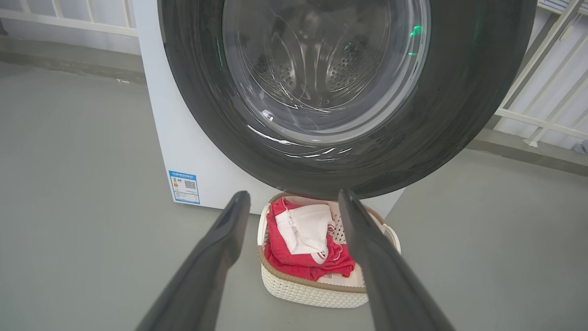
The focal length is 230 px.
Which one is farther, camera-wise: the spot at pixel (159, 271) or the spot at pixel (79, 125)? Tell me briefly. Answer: The spot at pixel (79, 125), I'd say.
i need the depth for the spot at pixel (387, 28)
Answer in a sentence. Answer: It's 38.4 cm away.
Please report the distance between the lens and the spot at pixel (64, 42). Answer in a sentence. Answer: It's roughly 109.3 cm from the lens.
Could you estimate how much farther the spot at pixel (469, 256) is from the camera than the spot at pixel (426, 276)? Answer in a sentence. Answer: That's about 12.7 cm.
